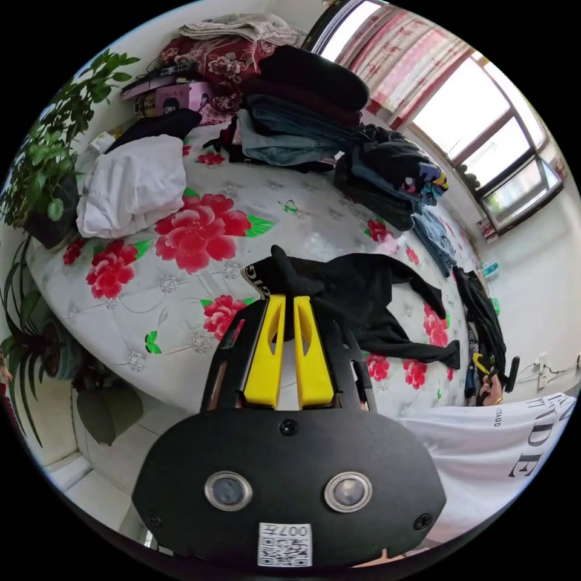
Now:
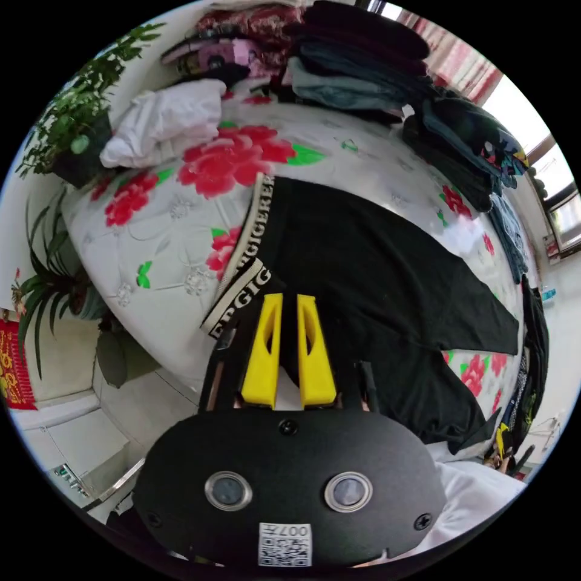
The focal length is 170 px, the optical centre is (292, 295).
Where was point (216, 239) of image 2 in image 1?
[207, 307]
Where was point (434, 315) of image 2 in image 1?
[367, 328]
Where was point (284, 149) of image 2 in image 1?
[241, 221]
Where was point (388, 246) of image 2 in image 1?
[326, 291]
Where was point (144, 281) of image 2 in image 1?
[154, 348]
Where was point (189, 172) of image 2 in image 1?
[166, 246]
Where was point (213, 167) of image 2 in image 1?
[187, 241]
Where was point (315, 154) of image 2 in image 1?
[265, 222]
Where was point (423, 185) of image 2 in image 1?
[351, 227]
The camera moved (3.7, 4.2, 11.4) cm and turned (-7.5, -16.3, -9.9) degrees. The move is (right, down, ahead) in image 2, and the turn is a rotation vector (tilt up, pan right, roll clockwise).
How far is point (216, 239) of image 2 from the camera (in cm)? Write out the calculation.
Match in image 1: (207, 307)
Lens distortion: too large to triangulate
Estimated depth ≈ 22.1 cm
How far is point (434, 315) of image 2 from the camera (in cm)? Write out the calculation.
Match in image 1: (367, 328)
Lens distortion: too large to triangulate
Estimated depth ≈ 23.5 cm
